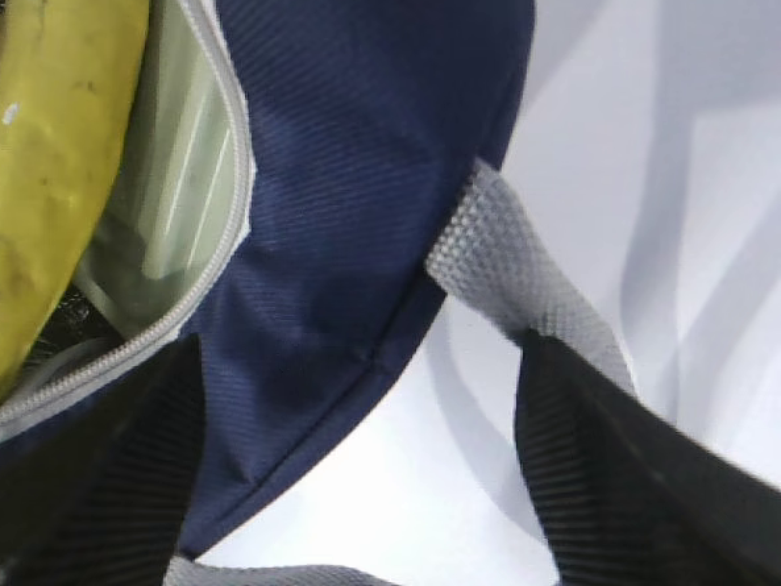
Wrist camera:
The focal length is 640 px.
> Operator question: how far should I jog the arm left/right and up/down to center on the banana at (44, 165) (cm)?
7.7 centimetres to the left, then 2.4 centimetres up
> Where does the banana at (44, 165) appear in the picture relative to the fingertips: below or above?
above
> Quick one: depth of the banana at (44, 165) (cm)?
16.4 centimetres
